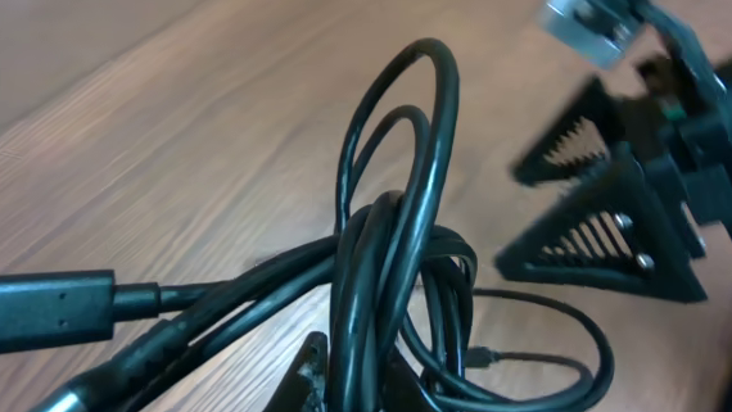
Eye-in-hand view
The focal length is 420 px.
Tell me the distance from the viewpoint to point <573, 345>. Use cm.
38.0 cm

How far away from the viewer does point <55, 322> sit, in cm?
9.0 cm

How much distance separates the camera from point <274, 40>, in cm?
55.7 cm

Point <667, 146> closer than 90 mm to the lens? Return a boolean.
false

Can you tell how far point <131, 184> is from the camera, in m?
0.444 m

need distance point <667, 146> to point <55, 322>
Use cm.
20.0 cm

